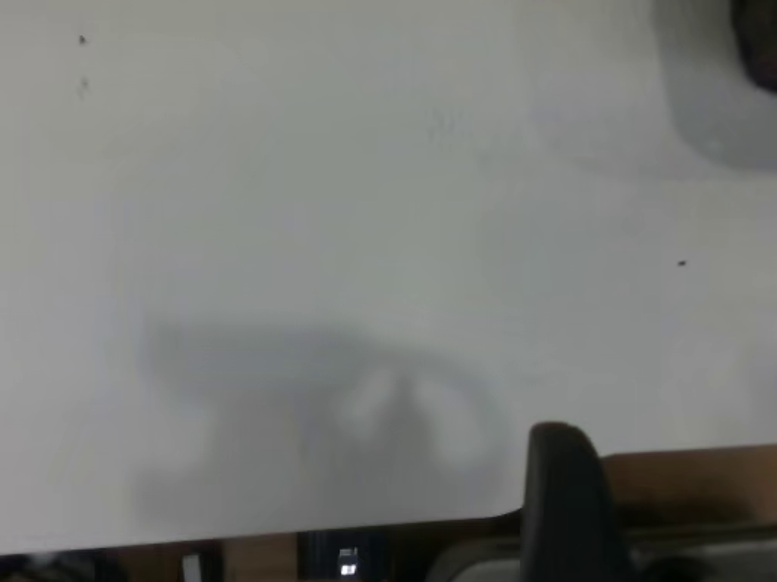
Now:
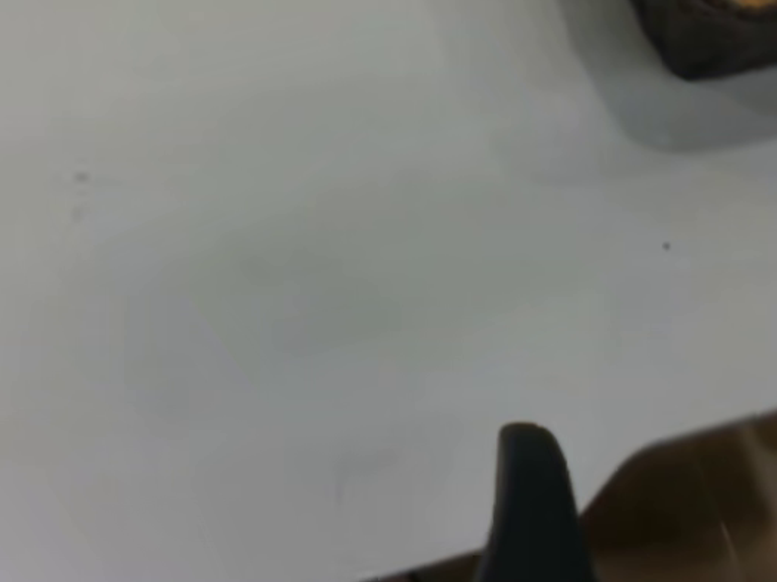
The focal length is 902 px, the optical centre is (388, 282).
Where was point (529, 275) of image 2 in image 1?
[541, 270]
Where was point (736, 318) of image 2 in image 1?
[730, 358]
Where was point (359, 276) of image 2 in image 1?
[367, 235]
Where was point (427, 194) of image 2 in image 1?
[457, 157]
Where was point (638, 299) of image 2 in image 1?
[642, 318]
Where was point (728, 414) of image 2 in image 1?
[694, 450]
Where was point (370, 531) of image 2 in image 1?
[328, 495]
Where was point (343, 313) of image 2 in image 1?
[343, 271]
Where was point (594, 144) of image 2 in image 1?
[644, 139]
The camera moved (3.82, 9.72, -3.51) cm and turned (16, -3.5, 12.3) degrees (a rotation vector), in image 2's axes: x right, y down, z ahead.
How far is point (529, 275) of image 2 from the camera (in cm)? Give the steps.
In image 1: (541, 270)
Lens distortion: small
With the camera's turn undone = (541, 270) rotated by (-16, 3.5, -12.3) degrees = (625, 487)
Shift in y = 487 − 275 = 212 px
Pixels from centre = 487 − 282 = 205 px
Depth = (focal length × move down − pixels from centre × move ahead) / shift = (902 × 9.72 − 205 × (-3.51)) / 212 = (8767.44 − (-719.55)) / 212 = 9486.99 / 212 = 44.7 cm
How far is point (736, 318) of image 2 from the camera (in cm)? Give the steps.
In image 1: (730, 358)
Lens distortion: small
With the camera's turn undone = (730, 358) rotated by (-16, 3.5, -12.3) degrees = (853, 539)
Shift in y = 539 − 318 = 221 px
Pixels from centre = 539 − 282 = 257 px
Depth = (focal length × move down − pixels from centre × move ahead) / shift = (902 × 9.72 − 257 × (-3.51)) / 221 = (8767.44 − (-902.07)) / 221 = 9669.51 / 221 = 43.8 cm
